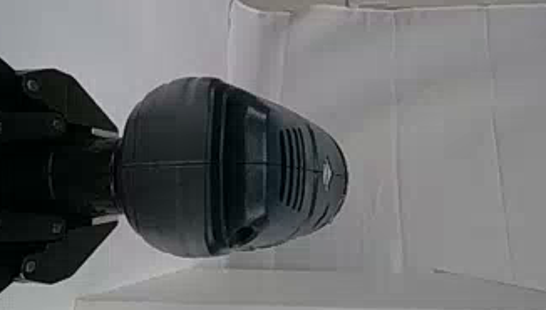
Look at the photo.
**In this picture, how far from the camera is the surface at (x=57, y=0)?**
25.0 cm

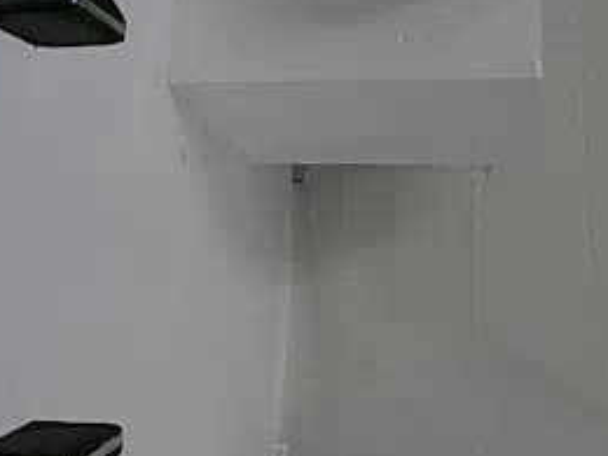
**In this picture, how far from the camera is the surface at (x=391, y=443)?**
97.2 cm

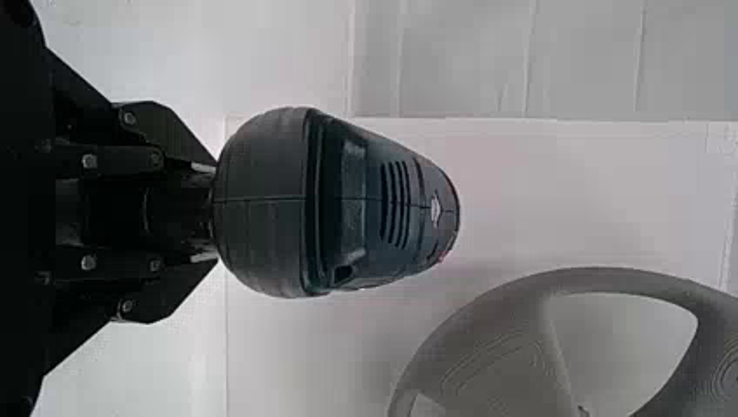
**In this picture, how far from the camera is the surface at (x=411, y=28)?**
84.6 cm

